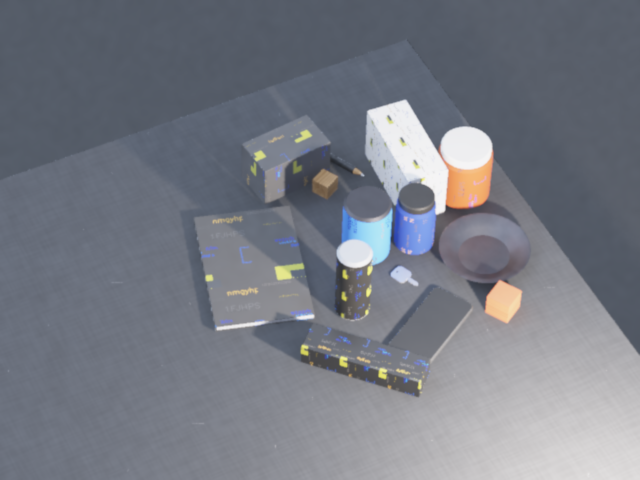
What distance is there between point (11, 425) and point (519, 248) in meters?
0.831

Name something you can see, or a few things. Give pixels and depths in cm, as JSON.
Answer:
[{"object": "block", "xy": [325, 184], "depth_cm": 384.3}, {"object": "book", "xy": [253, 268], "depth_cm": 375.3}]

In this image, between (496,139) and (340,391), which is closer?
(340,391)

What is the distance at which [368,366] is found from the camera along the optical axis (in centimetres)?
359.9

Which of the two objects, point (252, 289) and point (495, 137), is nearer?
point (252, 289)

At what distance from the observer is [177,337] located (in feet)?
12.057

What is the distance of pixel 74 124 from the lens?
485.5cm

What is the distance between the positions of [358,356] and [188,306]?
0.286m

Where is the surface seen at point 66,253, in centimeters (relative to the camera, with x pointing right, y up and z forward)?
(-39.2, -2.1, 377.8)

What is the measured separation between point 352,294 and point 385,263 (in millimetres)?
144

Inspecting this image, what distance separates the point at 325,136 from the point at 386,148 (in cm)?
10.2

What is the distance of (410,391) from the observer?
11.832 feet

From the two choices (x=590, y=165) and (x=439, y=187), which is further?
(x=590, y=165)

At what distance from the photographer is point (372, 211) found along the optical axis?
370.0 centimetres

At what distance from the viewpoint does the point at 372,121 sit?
151.18 inches

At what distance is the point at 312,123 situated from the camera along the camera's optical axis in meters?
3.861

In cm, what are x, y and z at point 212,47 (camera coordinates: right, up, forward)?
(-22.0, 39.4, 500.3)

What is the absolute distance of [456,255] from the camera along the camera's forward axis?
378.3 cm
